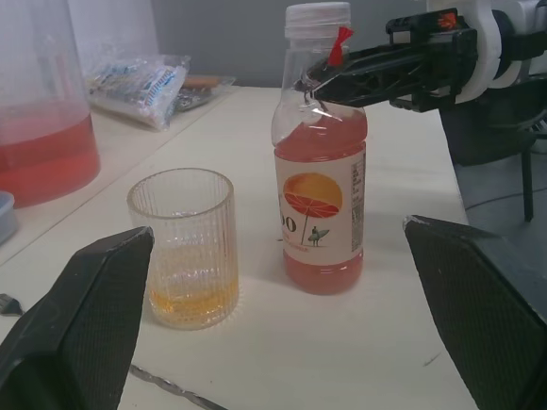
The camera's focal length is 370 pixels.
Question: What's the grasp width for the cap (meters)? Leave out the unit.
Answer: 0.019

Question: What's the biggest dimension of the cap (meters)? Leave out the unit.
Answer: 0.037

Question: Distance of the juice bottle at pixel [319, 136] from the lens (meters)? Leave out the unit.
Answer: 0.229

